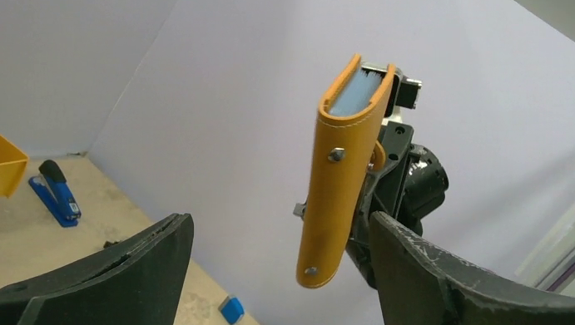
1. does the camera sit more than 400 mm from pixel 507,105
Yes.
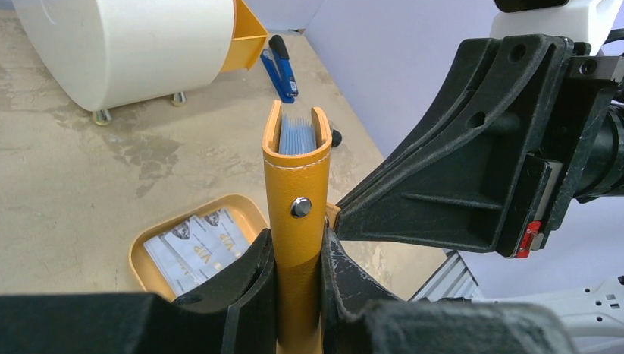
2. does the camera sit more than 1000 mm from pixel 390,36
No.
